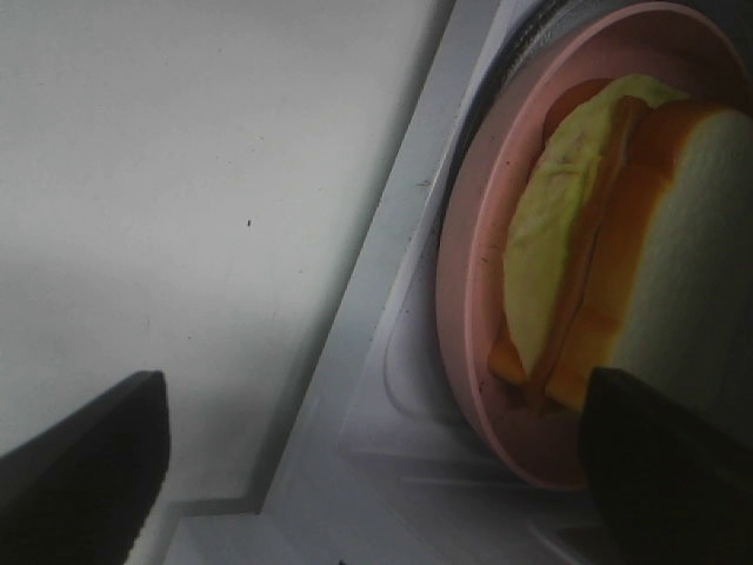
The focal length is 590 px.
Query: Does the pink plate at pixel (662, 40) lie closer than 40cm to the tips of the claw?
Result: yes
